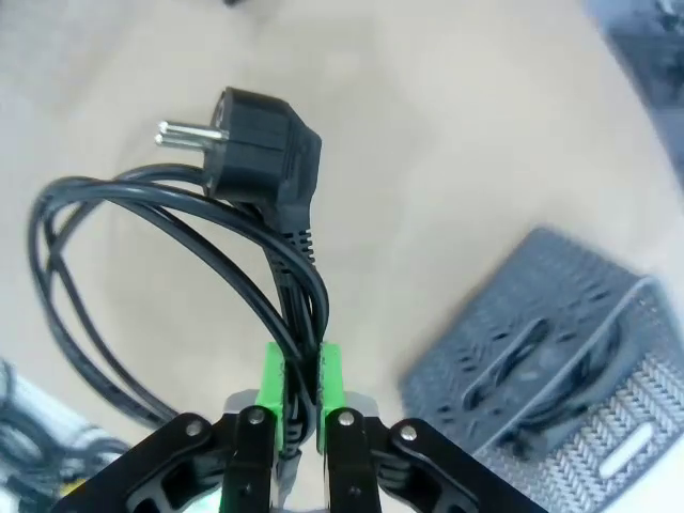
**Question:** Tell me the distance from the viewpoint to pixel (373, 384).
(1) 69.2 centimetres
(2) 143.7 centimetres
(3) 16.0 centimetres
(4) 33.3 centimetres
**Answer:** (4)

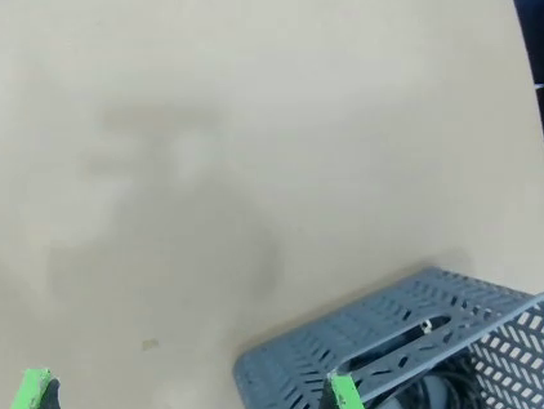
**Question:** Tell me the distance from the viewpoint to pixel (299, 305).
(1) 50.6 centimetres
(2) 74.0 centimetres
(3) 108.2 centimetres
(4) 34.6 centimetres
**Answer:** (4)

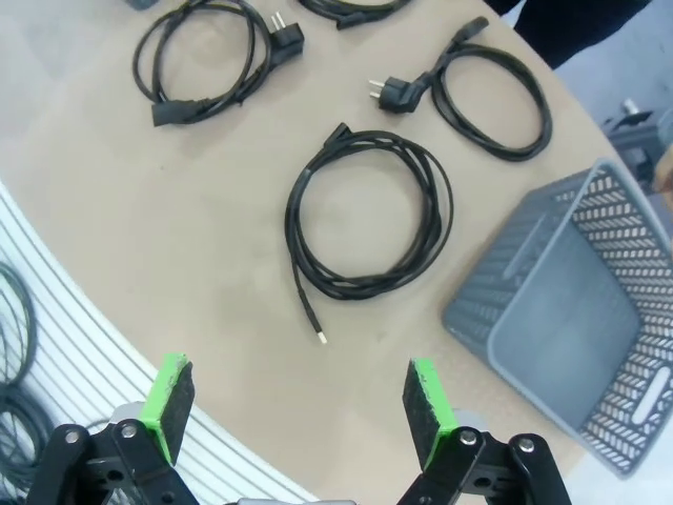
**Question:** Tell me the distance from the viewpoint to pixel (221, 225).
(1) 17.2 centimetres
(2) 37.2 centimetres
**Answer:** (2)

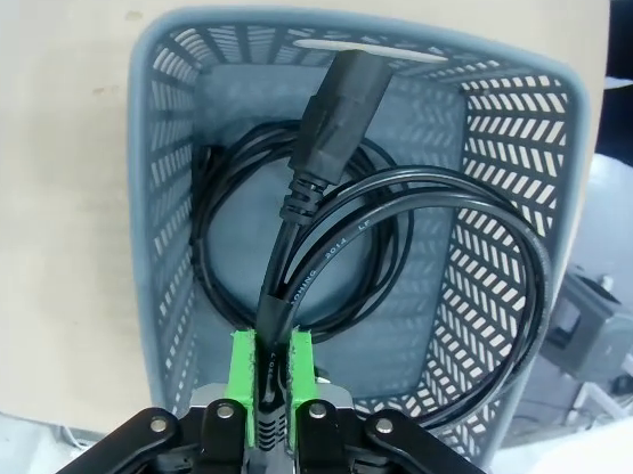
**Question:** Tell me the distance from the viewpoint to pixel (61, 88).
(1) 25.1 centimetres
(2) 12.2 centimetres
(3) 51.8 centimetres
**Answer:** (1)

